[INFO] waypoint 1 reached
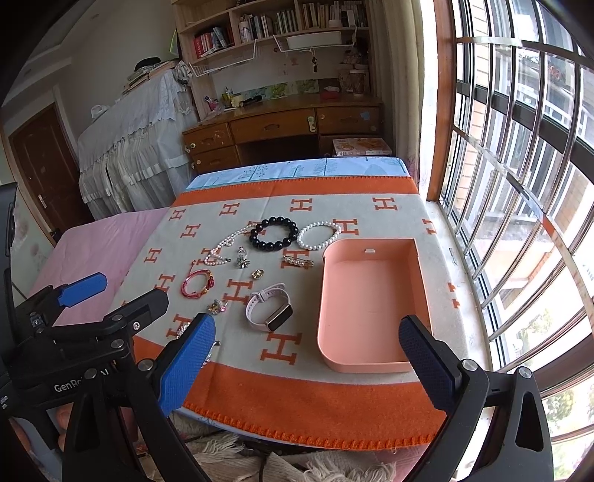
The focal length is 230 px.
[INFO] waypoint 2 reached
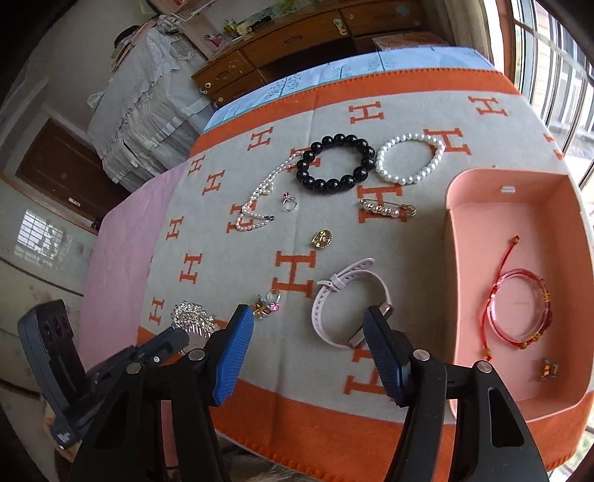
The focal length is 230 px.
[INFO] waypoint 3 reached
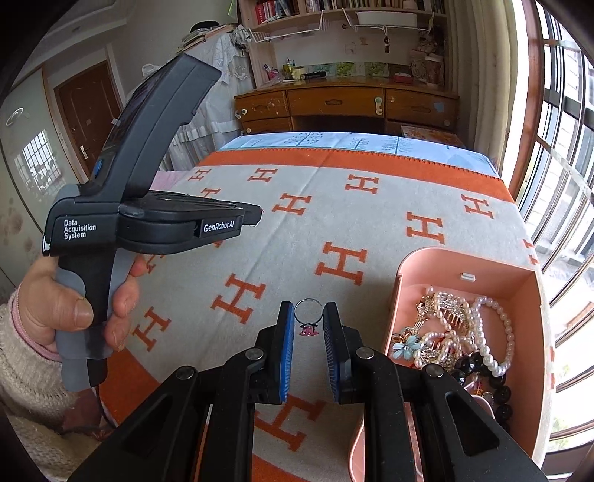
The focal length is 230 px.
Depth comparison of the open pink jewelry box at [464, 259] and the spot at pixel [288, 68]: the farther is the spot at pixel [288, 68].
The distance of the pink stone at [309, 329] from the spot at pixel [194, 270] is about 155 mm.
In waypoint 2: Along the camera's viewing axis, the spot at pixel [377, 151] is 227 mm out.
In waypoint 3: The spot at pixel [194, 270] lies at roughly 245 mm from the camera.
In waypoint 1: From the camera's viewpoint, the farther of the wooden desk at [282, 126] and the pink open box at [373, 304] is the wooden desk.
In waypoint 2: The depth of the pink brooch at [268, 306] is 215 mm.
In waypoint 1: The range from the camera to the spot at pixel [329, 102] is 995 mm.
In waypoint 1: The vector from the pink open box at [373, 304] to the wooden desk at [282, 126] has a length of 1117 mm.
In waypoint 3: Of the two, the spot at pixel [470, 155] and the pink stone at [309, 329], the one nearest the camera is the pink stone at [309, 329].
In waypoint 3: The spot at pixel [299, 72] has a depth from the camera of 1137 mm.
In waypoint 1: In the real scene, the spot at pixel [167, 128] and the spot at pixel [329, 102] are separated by 1018 mm, point to point.
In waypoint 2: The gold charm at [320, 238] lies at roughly 217 mm from the camera.
